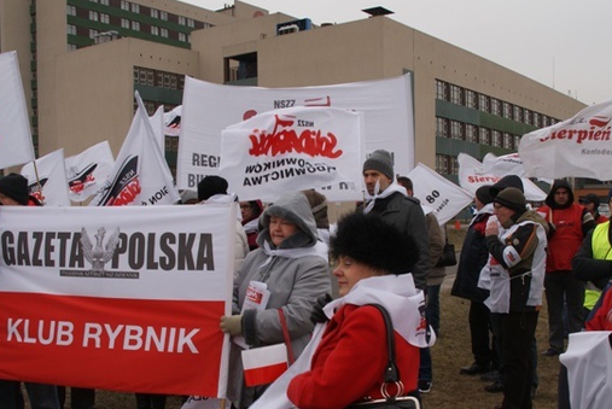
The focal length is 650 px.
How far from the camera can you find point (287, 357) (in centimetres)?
352

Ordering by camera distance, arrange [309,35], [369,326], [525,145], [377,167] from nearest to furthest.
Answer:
[369,326], [377,167], [525,145], [309,35]

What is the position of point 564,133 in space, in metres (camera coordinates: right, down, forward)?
(2.87, -0.79, 7.12)

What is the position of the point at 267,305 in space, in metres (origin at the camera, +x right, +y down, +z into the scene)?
(-0.24, 0.63, 4.01)

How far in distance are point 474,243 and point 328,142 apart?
2113mm

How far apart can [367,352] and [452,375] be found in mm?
5073

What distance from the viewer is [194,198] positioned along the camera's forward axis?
23.7 ft

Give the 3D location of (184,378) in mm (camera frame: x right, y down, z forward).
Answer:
(-750, 1070, 4003)

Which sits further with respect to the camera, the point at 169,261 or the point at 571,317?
the point at 571,317

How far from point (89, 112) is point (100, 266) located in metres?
65.3

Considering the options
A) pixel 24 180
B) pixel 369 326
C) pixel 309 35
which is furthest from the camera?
pixel 309 35

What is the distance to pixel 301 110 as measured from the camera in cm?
625

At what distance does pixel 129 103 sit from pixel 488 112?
118ft

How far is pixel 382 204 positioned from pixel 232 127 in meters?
1.70

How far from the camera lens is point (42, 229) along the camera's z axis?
446 cm

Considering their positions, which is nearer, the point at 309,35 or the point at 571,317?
the point at 571,317

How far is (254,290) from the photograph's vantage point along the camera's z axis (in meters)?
4.04

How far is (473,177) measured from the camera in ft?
43.9

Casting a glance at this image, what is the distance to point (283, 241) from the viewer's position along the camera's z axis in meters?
4.05

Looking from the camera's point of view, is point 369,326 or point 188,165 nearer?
point 369,326

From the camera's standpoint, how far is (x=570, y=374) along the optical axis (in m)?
2.20

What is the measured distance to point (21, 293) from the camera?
4458 mm

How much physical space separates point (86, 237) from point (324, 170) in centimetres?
245
